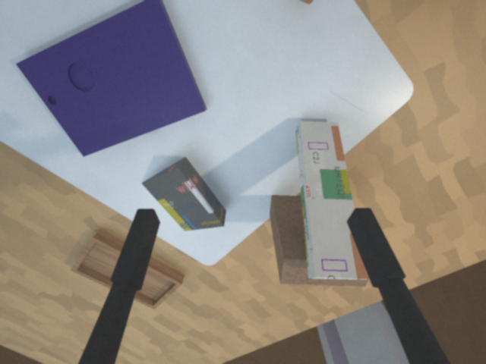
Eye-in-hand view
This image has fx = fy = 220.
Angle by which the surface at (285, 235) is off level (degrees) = 90°
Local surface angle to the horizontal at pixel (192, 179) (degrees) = 89°
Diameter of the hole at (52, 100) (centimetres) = 0.9cm
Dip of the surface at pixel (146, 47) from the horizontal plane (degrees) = 0°
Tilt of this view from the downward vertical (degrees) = 27°
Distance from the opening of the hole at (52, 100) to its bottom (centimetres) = 0.4cm
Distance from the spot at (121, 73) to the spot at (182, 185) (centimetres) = 13.1cm
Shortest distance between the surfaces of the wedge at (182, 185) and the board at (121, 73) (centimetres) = 4.4cm
